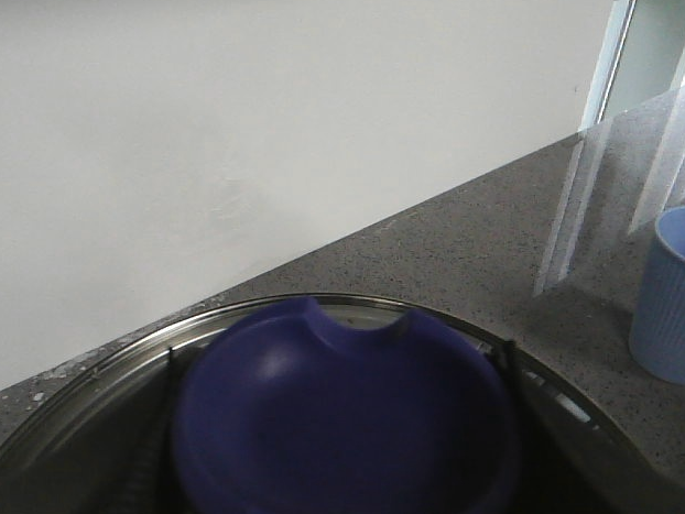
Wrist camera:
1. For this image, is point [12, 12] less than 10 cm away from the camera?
no
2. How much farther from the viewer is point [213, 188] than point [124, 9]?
9.6 cm
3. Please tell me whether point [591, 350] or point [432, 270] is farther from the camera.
point [432, 270]
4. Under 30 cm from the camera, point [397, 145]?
no
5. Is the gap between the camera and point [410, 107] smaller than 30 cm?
no
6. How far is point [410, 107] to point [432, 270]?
15.0 cm
